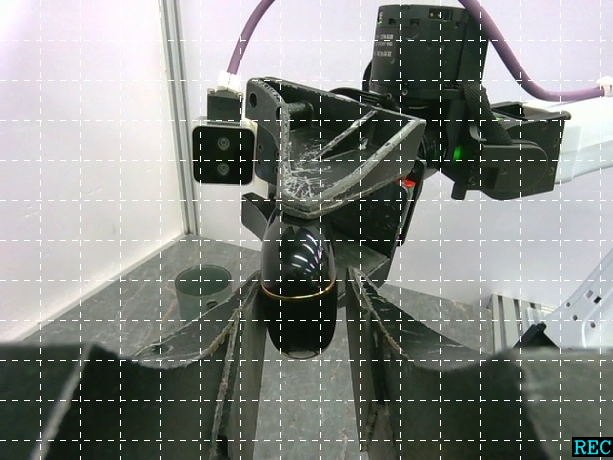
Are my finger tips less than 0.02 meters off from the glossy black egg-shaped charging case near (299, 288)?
no
